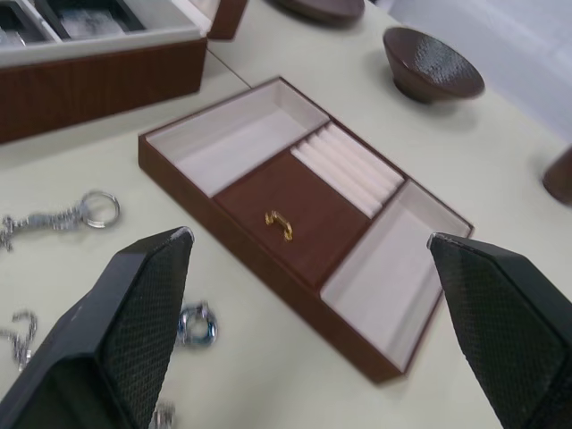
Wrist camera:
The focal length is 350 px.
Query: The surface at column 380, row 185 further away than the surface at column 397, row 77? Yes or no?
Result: no
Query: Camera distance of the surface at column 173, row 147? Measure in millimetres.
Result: 257 millimeters
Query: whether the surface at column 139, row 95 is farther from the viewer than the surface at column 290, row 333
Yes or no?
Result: yes
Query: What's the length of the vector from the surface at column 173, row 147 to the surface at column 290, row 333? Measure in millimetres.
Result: 155 millimeters
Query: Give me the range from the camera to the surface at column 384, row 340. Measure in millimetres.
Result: 235 millimeters
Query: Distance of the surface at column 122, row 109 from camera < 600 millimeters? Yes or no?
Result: yes
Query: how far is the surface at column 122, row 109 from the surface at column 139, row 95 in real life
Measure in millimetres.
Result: 17 millimeters
